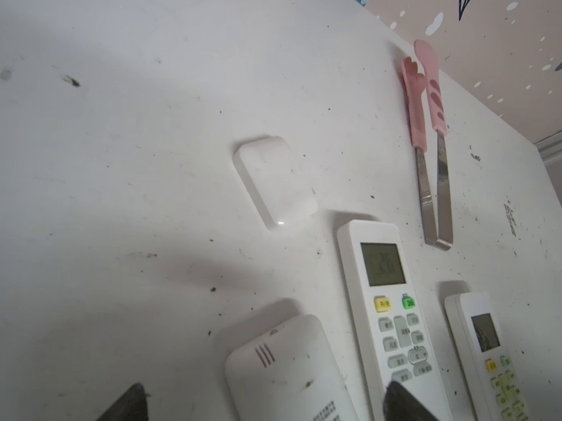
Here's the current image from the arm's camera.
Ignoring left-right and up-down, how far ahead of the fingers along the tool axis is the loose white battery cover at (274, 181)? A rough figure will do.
10 cm in the pointing direction.
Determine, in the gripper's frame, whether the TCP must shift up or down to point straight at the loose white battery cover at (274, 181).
Shift up.
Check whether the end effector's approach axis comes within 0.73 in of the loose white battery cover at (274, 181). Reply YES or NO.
NO.
